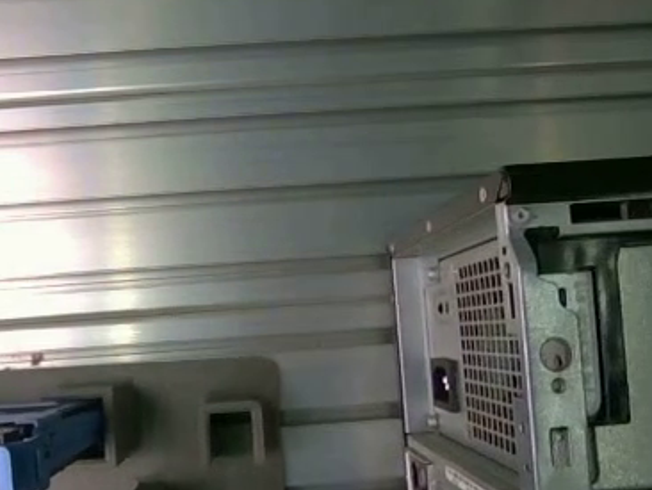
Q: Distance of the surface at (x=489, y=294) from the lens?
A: 0.278 meters.
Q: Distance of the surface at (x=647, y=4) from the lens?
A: 0.419 meters.
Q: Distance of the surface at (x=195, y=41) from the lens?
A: 0.387 meters.
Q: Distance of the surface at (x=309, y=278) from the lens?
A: 0.378 meters.
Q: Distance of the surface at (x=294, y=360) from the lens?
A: 0.371 meters.
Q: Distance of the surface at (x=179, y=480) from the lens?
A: 0.352 meters.
